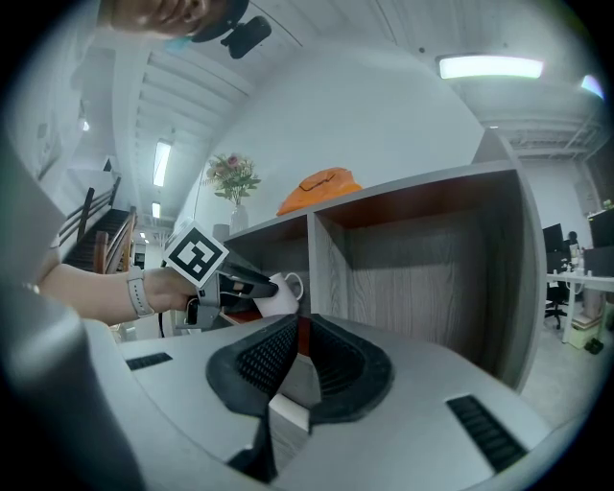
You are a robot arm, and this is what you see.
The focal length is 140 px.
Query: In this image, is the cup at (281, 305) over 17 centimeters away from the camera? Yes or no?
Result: Yes.
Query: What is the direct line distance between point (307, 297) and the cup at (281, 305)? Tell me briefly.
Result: Straight line: 8.8 centimeters.
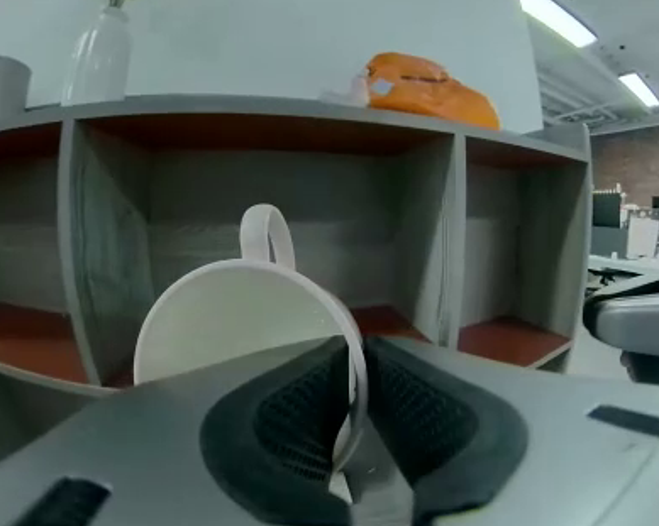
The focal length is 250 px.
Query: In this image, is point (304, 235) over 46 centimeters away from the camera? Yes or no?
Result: No.
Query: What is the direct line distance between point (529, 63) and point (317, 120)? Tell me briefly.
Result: Straight line: 54.8 centimeters.
